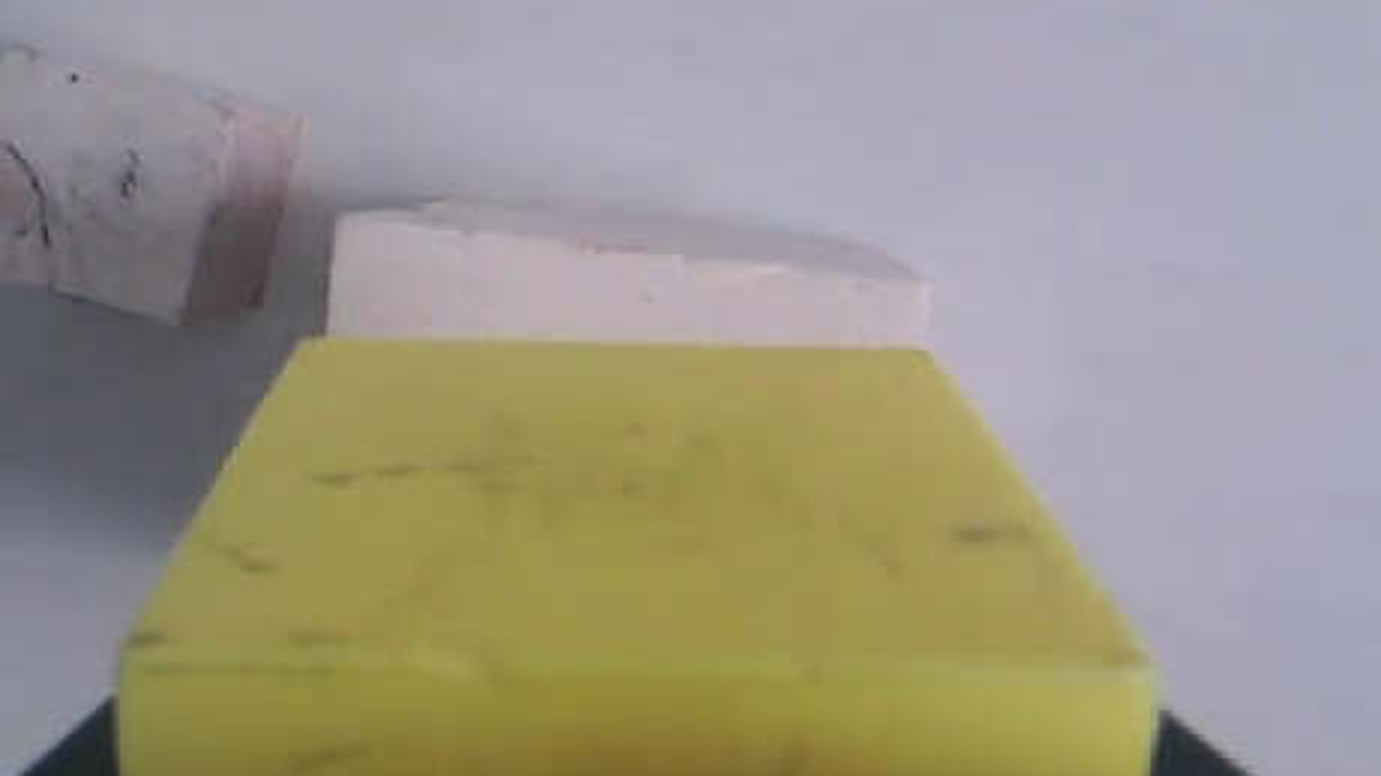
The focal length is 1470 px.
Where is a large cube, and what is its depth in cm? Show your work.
Position in the image: (636, 729)
Endpoints: (121, 729), (1154, 729)
Apparent span = 1154 − 121 = 1033 px
True span ≈ 5.7 cm
Depth = focal length × true span / apparent span = 1470 × 5.7 / 1033 = 8.1 cm
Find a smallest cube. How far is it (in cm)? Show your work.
Position in the image: (130, 187)
Endpoints: (100, 300), (156, 76)
Apparent span = √((156 − 100)² + (300 − 76)²) = 231 px
True span ≈ 3.9 cm
Depth = focal length × true span / apparent span = 1470 × 3.9 / 231 = 24.8 cm
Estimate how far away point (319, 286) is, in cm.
28.8
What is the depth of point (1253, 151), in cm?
26.2
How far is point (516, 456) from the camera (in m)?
0.11
